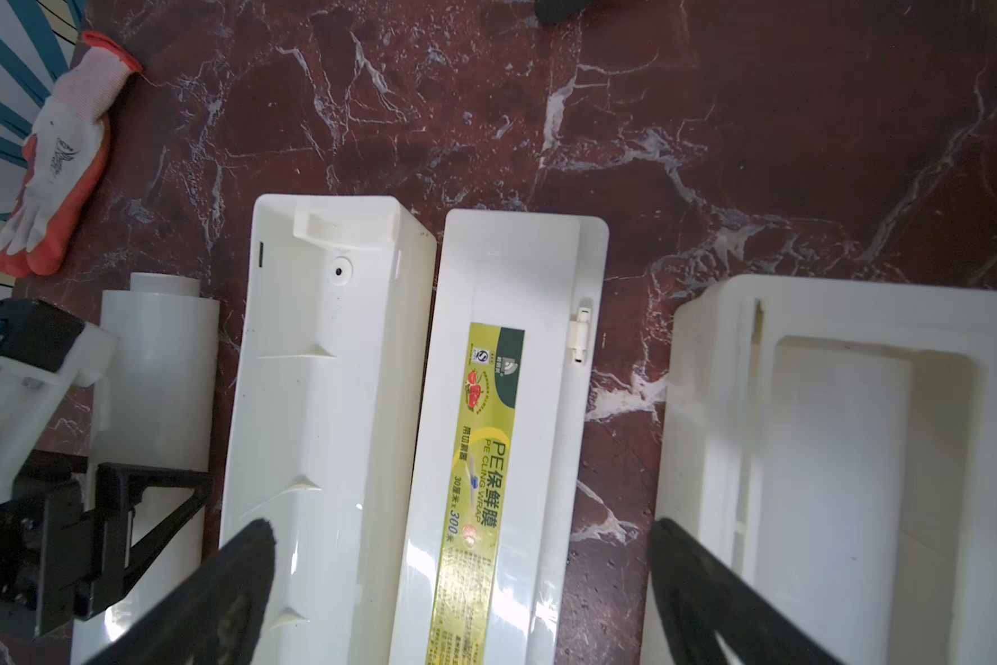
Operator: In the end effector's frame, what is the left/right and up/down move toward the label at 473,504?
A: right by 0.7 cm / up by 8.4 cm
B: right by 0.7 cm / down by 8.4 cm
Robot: B
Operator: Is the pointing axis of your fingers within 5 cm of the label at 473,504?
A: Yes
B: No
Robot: B
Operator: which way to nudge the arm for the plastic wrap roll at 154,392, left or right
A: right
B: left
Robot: B
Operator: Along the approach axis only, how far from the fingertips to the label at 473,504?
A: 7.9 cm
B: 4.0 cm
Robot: A
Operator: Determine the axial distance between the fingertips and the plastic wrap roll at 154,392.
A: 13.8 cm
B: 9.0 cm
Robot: A
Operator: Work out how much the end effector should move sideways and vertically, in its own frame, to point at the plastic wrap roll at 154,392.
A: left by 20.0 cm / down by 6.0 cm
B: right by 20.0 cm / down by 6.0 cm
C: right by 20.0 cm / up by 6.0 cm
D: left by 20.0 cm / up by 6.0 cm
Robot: A
